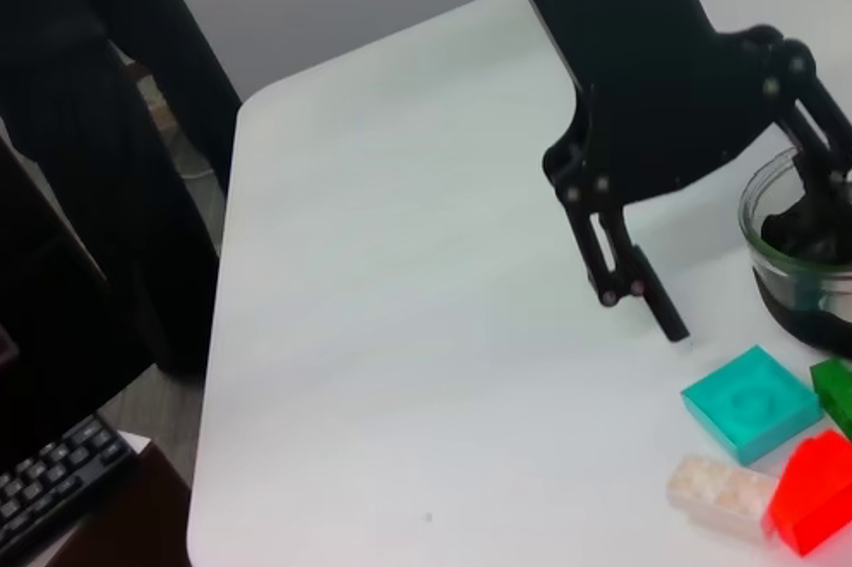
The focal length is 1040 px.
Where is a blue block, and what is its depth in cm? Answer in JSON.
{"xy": [750, 403], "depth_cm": 33.3}
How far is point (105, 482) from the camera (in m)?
0.730
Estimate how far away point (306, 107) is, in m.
0.652
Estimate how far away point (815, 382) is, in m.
0.331
